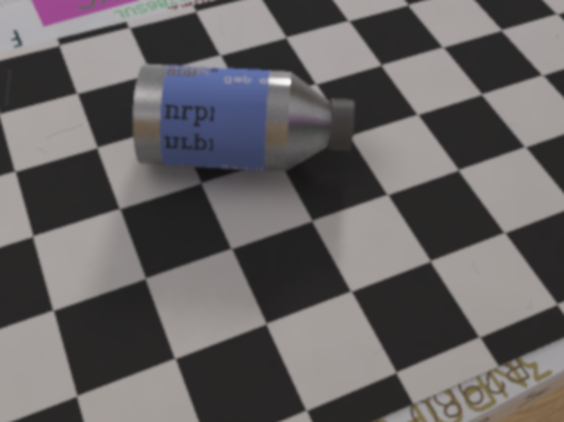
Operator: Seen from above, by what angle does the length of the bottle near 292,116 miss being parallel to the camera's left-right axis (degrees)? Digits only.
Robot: 2
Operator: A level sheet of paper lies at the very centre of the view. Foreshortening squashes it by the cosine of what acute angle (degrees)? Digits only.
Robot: 35
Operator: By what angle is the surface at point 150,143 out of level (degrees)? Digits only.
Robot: 76
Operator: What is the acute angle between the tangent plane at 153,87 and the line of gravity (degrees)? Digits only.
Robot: 79
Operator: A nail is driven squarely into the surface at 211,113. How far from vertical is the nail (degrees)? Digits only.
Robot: 38
